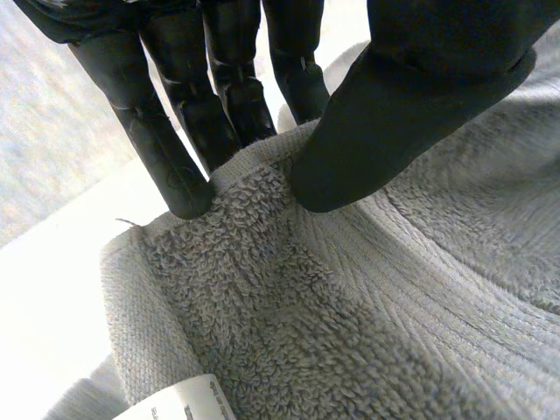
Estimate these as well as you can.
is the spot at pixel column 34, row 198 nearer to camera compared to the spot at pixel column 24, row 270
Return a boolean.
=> False
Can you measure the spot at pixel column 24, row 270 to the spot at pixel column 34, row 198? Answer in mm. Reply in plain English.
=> roughly 135 mm
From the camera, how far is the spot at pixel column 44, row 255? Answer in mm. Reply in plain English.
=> 420 mm or so.
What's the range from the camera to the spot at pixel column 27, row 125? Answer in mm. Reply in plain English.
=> Close to 471 mm.
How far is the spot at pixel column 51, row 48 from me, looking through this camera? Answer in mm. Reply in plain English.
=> I'd estimate 470 mm.
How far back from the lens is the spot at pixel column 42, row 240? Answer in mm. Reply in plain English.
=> The spot at pixel column 42, row 240 sits about 455 mm away.
